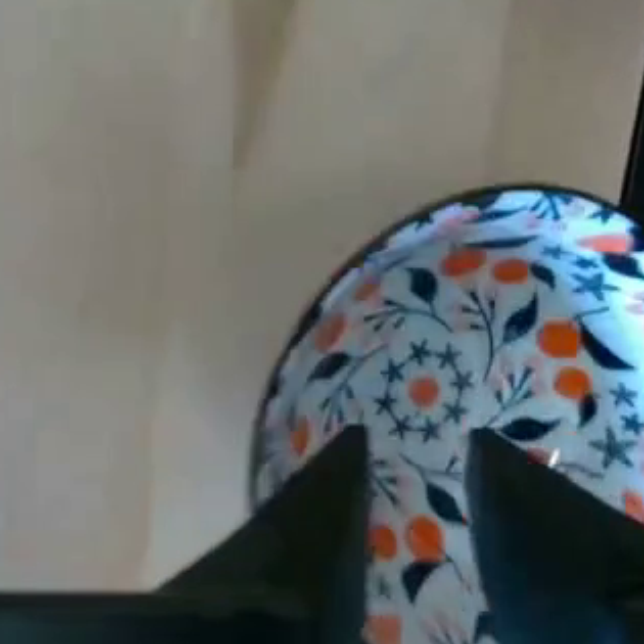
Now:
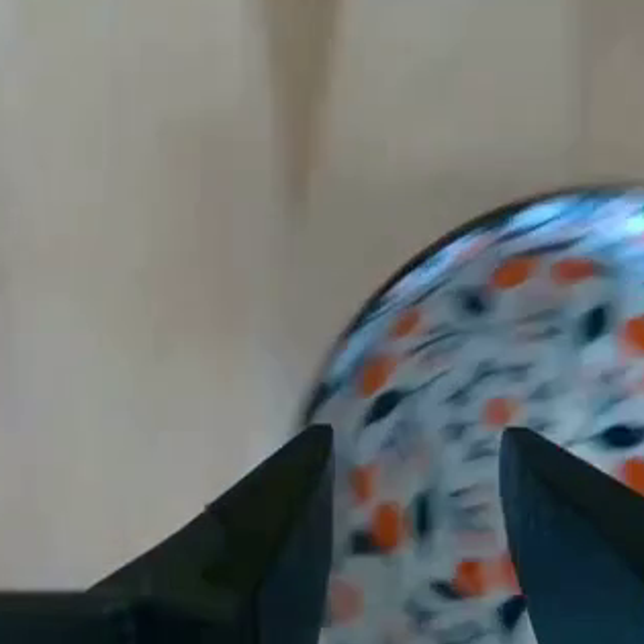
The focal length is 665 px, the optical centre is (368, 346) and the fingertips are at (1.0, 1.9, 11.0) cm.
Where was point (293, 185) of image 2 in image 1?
[231, 163]
